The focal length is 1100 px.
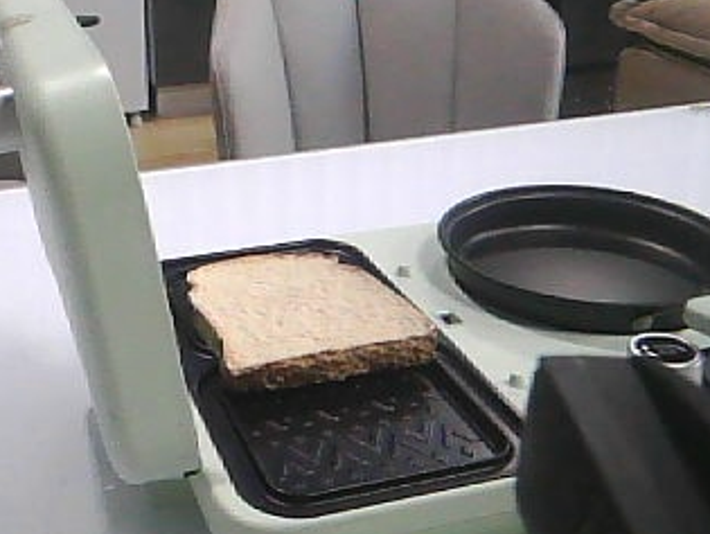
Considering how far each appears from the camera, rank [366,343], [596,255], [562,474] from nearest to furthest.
[562,474]
[366,343]
[596,255]

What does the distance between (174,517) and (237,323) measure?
9.6cm

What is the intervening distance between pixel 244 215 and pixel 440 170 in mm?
194

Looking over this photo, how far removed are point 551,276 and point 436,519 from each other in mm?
230

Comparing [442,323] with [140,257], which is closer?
[140,257]

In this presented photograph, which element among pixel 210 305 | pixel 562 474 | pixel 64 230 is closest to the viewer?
pixel 562 474

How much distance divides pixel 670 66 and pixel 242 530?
1.648 m

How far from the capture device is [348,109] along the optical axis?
4.950ft

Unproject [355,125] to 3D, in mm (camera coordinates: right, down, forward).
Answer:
(1, -195, 1520)

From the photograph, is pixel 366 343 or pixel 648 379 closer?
pixel 648 379

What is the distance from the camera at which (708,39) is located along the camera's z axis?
1.854 meters

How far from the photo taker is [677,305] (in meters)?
0.586

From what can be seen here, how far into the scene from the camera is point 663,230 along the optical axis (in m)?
0.695

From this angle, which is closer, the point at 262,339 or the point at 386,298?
the point at 262,339

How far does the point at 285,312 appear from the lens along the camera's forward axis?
57.0 centimetres

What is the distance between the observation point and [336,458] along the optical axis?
1.600ft

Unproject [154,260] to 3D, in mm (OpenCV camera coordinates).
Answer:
(-68, -2, 373)

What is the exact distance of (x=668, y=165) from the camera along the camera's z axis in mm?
992

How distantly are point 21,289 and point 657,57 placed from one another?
1.460 metres

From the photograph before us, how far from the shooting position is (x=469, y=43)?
58.68 inches

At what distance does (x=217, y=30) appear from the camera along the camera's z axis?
4.479ft

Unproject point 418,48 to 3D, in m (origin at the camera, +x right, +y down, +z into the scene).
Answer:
(0.087, -0.297, 1.503)

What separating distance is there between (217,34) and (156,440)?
1.026 meters
